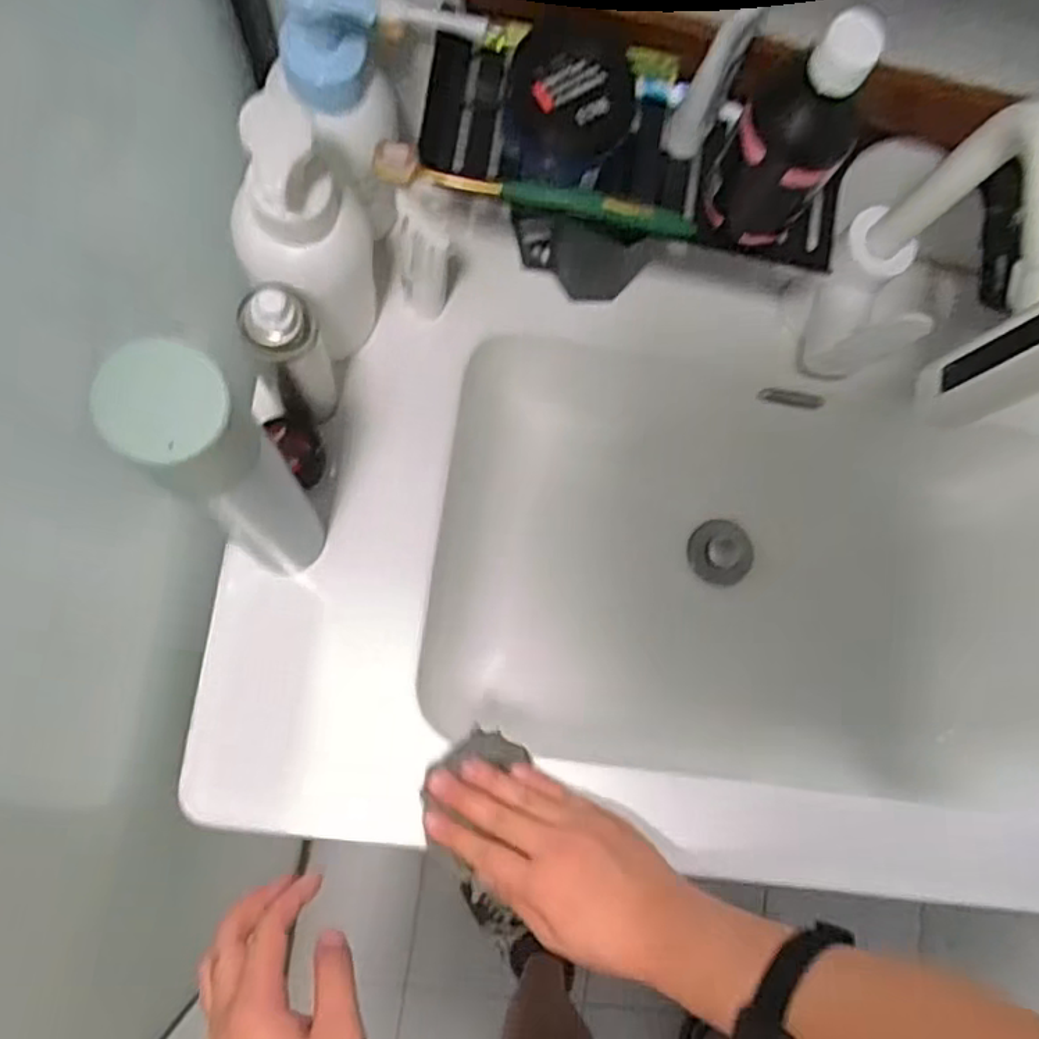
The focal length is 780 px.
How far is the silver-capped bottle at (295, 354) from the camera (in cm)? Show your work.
Edges: (261, 285), (319, 424)
Real span parallel to the image plane ≈ 9.2 cm
Span in pixels = √((319 − 261)² + (424 − 285)²) = 151 px
Distance from the camera = focal length × real span ÷ span in pixels = 780 × 9.2 ÷ 151 = 47.5 cm
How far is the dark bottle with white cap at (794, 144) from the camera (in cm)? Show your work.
Edges: (879, 16), (711, 238)
Real span parallel to the image plane ≈ 14.6 cm
Span in pixels = √((879 − 711)² + (238 − 16)²) = 278 px
Distance from the camera = focal length × real span ÷ span in pixels = 780 × 14.6 ÷ 278 = 41.0 cm
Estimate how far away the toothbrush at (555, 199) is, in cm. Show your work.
Edges: (374, 158), (693, 237)
Real span parallel to the image plane ≈ 18.8 cm
Span in pixels = √((693 − 374)² + (237 − 158)²) = 329 px
Distance from the camera = focal length × real span ÷ span in pixels = 780 × 18.8 ÷ 329 = 44.6 cm
